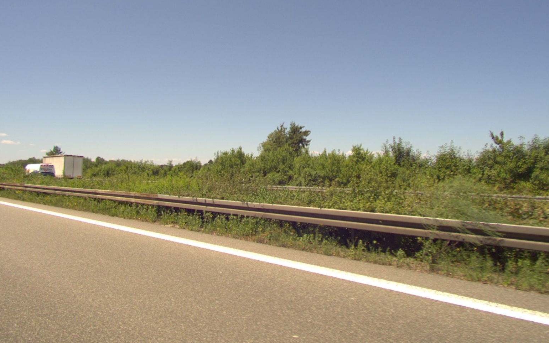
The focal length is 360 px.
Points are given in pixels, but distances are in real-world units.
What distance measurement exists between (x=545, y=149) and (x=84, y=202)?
30.6 m

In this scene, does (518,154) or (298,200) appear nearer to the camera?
(298,200)

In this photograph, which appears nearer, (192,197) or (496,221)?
(496,221)

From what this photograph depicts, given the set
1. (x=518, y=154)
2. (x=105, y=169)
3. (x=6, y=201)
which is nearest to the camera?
(x=6, y=201)

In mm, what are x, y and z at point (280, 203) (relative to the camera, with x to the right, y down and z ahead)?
(119, 638, 7355)

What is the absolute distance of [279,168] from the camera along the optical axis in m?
38.9

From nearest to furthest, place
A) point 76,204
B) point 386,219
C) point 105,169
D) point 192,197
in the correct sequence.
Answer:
point 386,219 → point 192,197 → point 76,204 → point 105,169

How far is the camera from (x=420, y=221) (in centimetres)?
556

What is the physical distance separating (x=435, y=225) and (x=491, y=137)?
2865 cm

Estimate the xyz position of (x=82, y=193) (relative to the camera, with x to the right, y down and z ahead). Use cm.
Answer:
(-738, 83, 1329)

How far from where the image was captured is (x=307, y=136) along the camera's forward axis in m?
59.1

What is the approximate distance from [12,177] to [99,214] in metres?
15.8

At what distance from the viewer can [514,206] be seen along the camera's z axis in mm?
5827

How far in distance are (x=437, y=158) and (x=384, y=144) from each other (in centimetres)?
523

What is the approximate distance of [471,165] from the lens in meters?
29.6

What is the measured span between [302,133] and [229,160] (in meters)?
18.9

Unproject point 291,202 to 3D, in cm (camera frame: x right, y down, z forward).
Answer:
(35, 62, 735)

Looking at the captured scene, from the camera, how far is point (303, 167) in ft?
119

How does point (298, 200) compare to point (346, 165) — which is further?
point (346, 165)

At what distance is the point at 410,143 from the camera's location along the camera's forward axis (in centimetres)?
3372

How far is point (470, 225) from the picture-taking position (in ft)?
16.8

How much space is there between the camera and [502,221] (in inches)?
192

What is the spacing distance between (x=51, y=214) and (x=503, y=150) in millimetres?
31012
